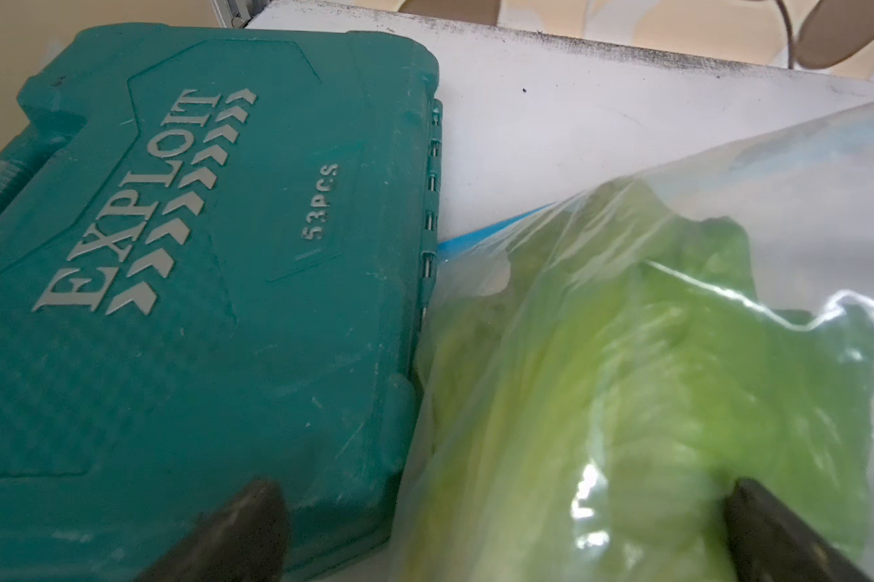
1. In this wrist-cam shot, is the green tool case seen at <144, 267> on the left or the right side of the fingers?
left
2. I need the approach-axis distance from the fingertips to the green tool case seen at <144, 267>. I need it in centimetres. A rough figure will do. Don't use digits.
seven centimetres
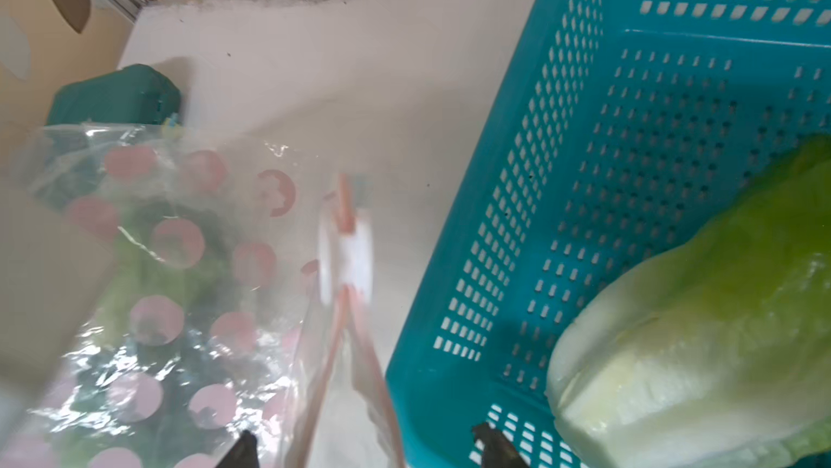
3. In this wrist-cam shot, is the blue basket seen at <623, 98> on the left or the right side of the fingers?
right
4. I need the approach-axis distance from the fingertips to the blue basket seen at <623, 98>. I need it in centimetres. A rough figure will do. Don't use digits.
twenty-three centimetres
